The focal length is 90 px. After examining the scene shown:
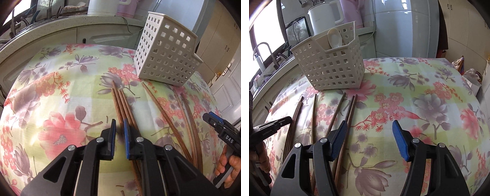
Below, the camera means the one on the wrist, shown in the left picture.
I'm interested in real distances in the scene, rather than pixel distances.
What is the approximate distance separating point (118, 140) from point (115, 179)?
0.057 meters

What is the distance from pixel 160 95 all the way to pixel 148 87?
0.033 metres

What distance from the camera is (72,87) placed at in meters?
0.153

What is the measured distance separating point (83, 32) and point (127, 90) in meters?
0.348

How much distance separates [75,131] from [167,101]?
0.185 m

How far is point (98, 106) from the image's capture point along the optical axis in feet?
0.475

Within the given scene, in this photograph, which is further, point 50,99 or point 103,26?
point 103,26

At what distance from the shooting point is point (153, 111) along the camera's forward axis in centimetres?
16.2

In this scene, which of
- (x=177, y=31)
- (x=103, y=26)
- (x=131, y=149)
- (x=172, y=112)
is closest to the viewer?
(x=131, y=149)

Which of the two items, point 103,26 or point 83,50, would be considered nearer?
point 83,50

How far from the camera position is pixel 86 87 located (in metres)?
0.160

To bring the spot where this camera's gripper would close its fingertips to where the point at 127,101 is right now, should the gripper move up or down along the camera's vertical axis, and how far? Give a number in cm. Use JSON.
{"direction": "up", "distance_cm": 3.1}

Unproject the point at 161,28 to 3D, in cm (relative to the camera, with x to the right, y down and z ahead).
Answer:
(6.6, -11.0, 10.4)

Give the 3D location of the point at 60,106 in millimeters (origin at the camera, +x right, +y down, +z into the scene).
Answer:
(-96, 12, 128)

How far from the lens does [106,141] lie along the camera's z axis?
0.076m

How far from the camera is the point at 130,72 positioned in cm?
21.2

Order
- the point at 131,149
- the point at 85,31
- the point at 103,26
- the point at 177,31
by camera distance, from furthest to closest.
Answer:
1. the point at 103,26
2. the point at 85,31
3. the point at 177,31
4. the point at 131,149

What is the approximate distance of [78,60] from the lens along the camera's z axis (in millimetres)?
199

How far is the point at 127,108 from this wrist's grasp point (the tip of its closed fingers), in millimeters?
31

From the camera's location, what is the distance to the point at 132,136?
9.1 cm

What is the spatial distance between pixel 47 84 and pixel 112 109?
0.135 m

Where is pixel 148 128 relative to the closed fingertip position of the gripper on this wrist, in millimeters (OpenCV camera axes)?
(47, 13, 11)

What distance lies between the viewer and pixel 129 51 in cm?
27.6

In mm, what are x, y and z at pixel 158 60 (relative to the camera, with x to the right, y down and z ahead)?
(77, -77, 160)

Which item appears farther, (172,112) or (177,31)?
(172,112)

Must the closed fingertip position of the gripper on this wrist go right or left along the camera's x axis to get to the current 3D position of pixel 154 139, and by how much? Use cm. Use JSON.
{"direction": "right", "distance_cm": 5.5}

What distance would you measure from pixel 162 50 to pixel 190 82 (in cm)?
23.5
